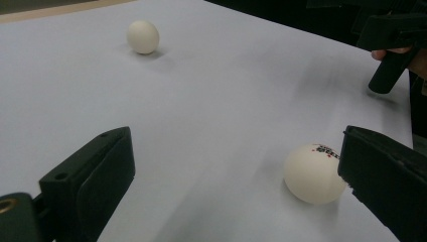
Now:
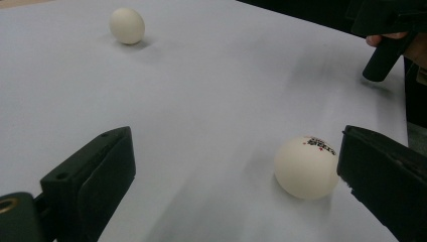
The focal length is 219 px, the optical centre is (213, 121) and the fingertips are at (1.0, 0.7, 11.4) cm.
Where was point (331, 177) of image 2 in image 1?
[339, 183]
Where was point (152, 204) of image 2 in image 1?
[161, 205]
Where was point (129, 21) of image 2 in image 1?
[145, 33]
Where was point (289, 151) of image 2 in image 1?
[298, 158]
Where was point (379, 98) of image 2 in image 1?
[384, 109]
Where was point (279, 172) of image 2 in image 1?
[288, 178]
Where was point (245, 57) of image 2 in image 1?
[254, 68]
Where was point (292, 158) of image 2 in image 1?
[301, 163]
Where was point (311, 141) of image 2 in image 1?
[320, 148]
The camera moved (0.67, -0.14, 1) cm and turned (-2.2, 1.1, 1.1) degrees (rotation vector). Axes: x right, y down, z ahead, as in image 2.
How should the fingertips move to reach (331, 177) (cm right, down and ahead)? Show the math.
Match in image 1: (339, 183)
Lens distortion: small
Corrected for the turn = (339, 183) rotated by (2.2, -1.1, -1.1) degrees = (333, 171)
Shift in y = 171 - 177 = -6 px, too small to triangulate
Depth ≈ 12.8 cm
Right of the camera = (x - centre x) · depth / focal length = (331 - 213) · 12.8 / 219 = 6.9 cm
Down from the camera = (y - centre y) · depth / focal length = (177 - 121) · 12.8 / 219 = 3.3 cm
From the fingertips = (right, down, depth) - fingertips = (6.9, 3.3, 12.8) - (1.0, 0.7, 11.4) = (5.9, 2.6, 1.4) cm
Between the fingers? no
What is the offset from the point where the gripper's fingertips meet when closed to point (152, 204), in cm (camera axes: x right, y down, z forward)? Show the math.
Match in image 1: (161, 205)
Lens distortion: small
Corrected for the turn = (161, 205) rotated by (2.2, -1.1, -1.1) degrees = (159, 197)
Shift in x = 159 - 152 = 7 px, too small to triangulate
Depth ≈ 13.5 cm
Right of the camera = (x - centre x) · depth / focal length = (152 - 213) · 13.5 / 219 = -3.8 cm
Down from the camera = (y - centre y) · depth / focal length = (204 - 121) · 13.5 / 219 = 5.1 cm
From the fingertips = (right, down, depth) - fingertips = (-3.8, 5.1, 13.5) - (1.0, 0.7, 11.4) = (-4.8, 4.4, 2.1) cm
Between the fingers? no
